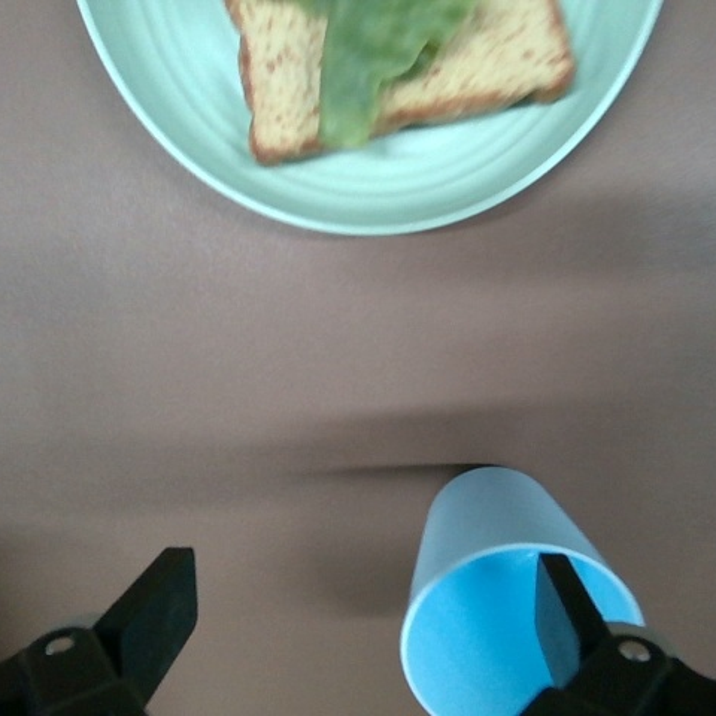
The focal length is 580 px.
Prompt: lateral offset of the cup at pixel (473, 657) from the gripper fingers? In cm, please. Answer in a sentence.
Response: The side offset from the fingertips to the cup at pixel (473, 657) works out to 3.7 centimeters right.

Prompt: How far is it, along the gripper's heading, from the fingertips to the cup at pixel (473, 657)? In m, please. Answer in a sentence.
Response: Looking down the gripper's axis, the fingertips are behind the cup at pixel (473, 657) by 0.046 meters.

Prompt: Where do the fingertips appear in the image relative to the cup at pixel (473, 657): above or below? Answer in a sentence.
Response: The fingertips appear above the cup at pixel (473, 657) in the image.

